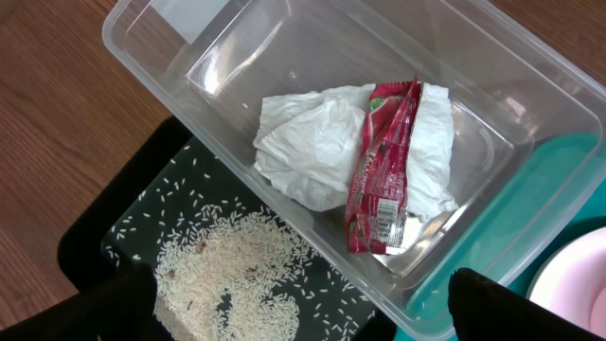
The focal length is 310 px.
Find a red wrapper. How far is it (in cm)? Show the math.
Position in the image: (375, 211)
Endpoints: (371, 252), (391, 83)
Span in the image = √((391 − 371)² + (252 − 83)²) = 170 px
True span ≈ 12.6 cm
Distance = focal length × true span / span in the image = 310 × 12.6 / 170 = 23.0 cm
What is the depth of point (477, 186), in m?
0.27
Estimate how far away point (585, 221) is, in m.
0.26
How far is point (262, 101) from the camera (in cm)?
30.6
